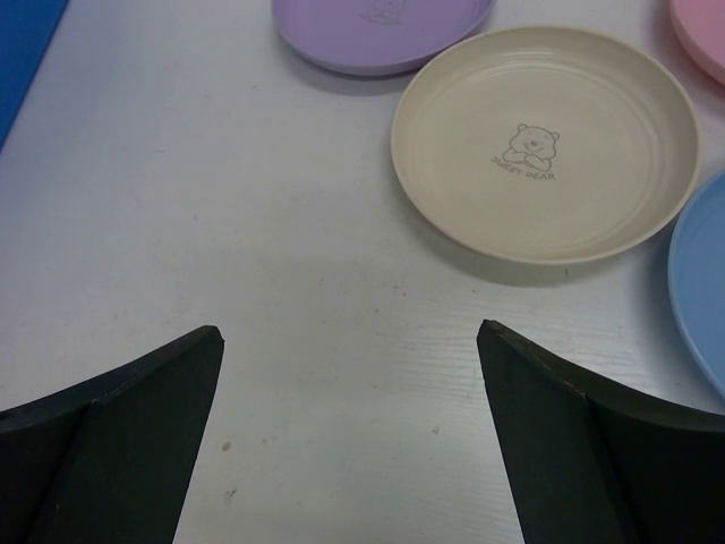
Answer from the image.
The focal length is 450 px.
Question: Which way should I slide the crop box to centre the round cream plate at (545, 142), left or right?
Answer: Right

Question: If a curtain were drawn across the photo starting from the left edge, would the pink plate at (698, 19) be hidden before the centre is?
Answer: No

